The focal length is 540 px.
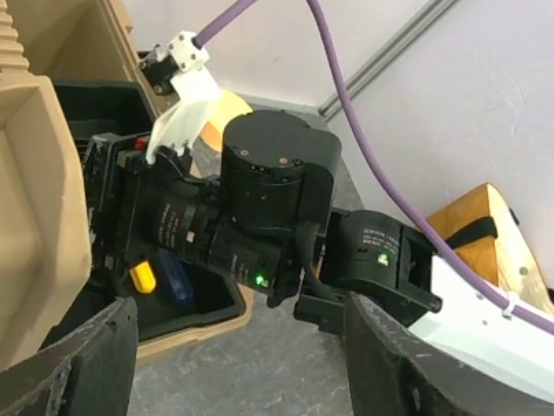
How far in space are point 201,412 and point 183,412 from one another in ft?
0.08

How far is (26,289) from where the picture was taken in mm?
202

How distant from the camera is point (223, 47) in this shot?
0.91 meters

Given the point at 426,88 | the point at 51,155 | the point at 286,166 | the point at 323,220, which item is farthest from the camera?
the point at 426,88

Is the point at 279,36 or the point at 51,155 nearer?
the point at 51,155

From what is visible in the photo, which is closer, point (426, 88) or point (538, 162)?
point (538, 162)

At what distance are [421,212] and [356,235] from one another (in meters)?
0.71

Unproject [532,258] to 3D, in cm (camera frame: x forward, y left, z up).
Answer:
(86.6, -40.3, -8.1)

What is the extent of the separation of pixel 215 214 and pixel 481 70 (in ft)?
2.45

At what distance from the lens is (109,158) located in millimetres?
344

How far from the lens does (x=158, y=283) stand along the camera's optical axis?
1.697 feet

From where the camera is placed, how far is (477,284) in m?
0.36

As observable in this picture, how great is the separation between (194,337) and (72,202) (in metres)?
0.31

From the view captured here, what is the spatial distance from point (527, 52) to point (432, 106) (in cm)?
17.9

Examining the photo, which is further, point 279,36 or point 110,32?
point 279,36

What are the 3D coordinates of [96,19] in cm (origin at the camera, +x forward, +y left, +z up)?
(64.2, 21.5, 22.4)

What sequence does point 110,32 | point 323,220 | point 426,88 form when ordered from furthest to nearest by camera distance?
point 426,88 > point 110,32 > point 323,220

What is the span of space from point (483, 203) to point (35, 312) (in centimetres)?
66.5

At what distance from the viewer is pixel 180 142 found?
38.5cm

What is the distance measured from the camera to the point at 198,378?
0.65 metres

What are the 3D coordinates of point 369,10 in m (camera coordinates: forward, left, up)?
(0.960, -0.158, 0.341)

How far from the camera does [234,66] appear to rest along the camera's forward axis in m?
0.96

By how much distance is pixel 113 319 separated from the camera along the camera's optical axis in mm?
123
